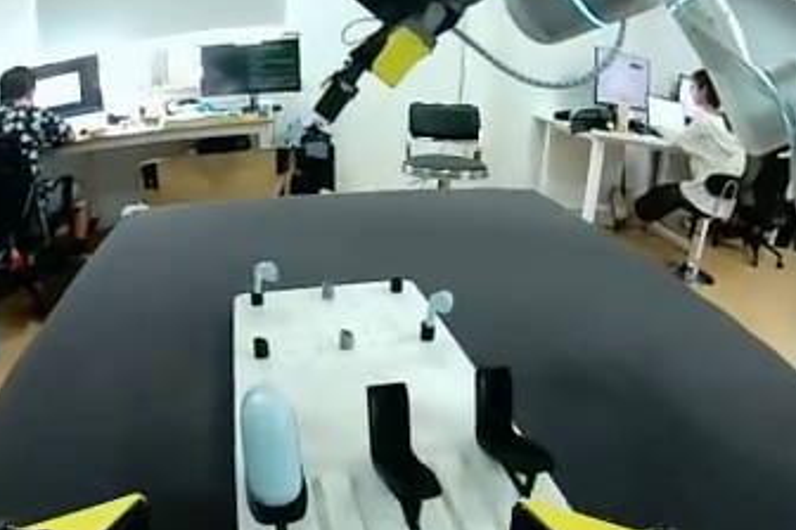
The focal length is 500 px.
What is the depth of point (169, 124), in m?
2.107
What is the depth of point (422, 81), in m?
2.676
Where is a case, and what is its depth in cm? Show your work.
Pixel: (273, 446)
Edges: (264, 383), (279, 527)
Size in the image = √((279 - 264)² + (527 - 383)²) = 145 px
Actual size ≈ 6.1 cm
Depth = focal length · actual size / size in the image = 500 · 6.1 / 145 = 21.0 cm
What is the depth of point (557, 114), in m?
2.398
